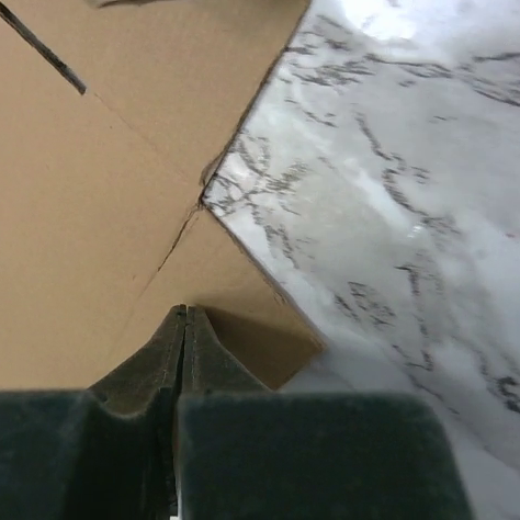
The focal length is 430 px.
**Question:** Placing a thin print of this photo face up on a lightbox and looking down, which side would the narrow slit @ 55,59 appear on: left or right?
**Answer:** left

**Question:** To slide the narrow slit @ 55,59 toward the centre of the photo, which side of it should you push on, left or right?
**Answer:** left

